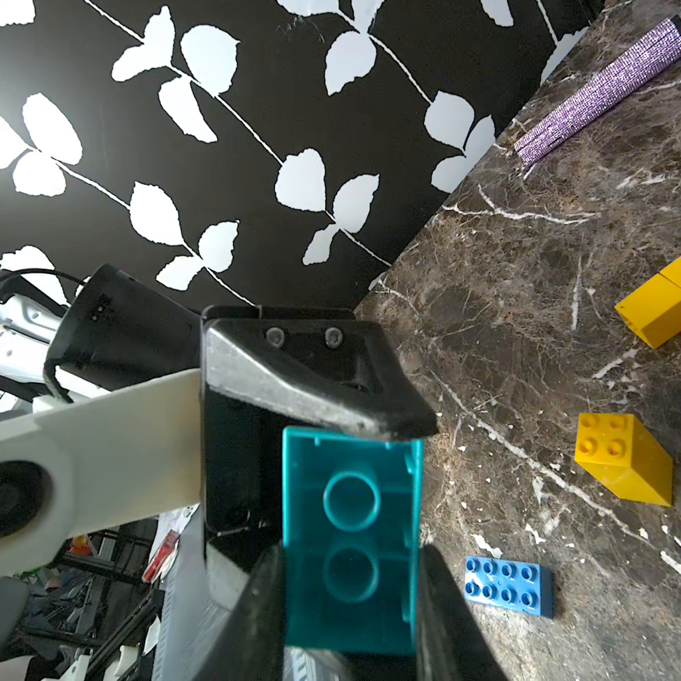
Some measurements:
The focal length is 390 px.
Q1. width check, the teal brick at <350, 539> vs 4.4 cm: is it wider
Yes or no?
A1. No

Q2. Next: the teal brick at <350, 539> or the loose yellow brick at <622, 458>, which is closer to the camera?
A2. It looks like the teal brick is nearer.

